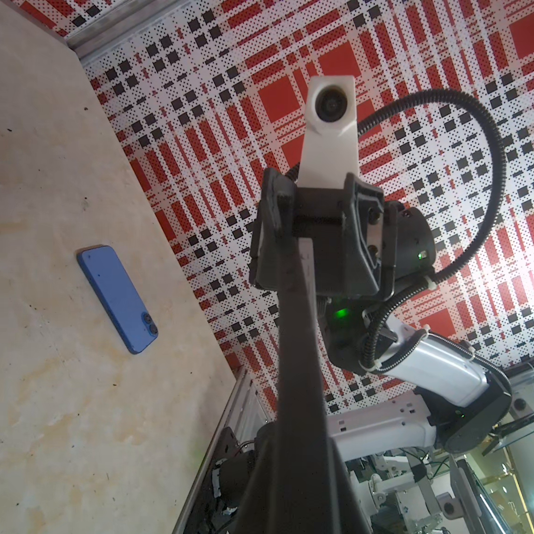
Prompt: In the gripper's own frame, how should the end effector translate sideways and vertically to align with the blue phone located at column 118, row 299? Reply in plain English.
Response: The in-plane displacement from the gripper axis to the blue phone located at column 118, row 299 amounts to 24.3 cm left and 13.3 cm down.

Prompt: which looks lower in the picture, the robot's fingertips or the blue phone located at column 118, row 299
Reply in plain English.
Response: The robot's fingertips are lower in the picture.

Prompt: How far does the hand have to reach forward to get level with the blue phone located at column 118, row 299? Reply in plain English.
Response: The approach-axis offset between the TCP and the blue phone located at column 118, row 299 is 31.5 cm.

